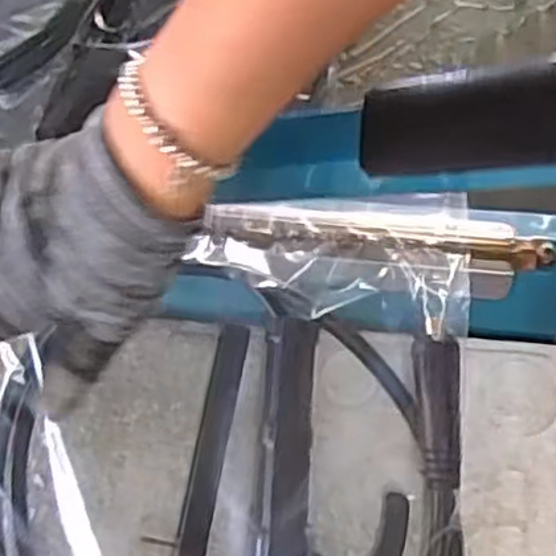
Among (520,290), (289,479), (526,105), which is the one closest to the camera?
(526,105)

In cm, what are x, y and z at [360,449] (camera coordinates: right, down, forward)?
(4.2, 8.7, 42.0)

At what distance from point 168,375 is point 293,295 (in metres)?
0.08

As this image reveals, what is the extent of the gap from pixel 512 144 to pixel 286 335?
0.501 ft

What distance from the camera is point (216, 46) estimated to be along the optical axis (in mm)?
283

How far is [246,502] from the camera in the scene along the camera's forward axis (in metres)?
0.41

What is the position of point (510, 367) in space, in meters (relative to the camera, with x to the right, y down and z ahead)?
(0.120, 0.046, 0.432)

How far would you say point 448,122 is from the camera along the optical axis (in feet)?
1.06

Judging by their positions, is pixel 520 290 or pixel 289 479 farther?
pixel 520 290

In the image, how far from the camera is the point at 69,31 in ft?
1.77

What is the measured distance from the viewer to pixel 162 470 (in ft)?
1.39

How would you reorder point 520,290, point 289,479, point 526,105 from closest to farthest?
point 526,105 < point 289,479 < point 520,290

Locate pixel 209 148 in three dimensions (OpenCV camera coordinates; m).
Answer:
(-0.025, -0.046, 0.298)

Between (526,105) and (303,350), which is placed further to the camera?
(303,350)

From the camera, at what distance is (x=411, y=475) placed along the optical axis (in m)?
0.41

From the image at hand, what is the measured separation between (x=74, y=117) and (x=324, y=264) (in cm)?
20.3

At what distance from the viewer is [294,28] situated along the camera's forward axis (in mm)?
278

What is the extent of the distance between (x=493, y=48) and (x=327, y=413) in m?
0.29

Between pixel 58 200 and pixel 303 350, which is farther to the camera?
pixel 303 350

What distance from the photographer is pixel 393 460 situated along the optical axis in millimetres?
418

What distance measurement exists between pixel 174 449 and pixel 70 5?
11.88 inches

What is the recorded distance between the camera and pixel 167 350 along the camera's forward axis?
44.7 cm

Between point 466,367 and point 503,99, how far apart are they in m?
0.16
